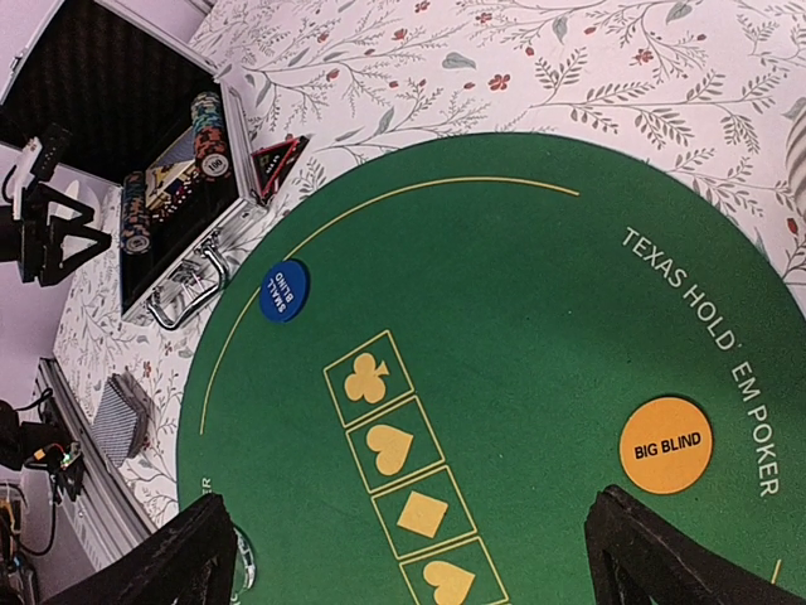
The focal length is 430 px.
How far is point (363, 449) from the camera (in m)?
0.26
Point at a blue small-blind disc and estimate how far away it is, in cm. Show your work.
Pixel: (283, 290)
Endpoints: (274, 320), (294, 261)
Apparent size = sqrt((294 - 274)**2 + (320 - 261)**2) = 62 px
Real size ~ 4.6 cm
Depth = focal length * real size / apparent size = 430 * 4.6 / 62 = 31.9 cm
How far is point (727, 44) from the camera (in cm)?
20.2
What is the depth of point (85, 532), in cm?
40.5
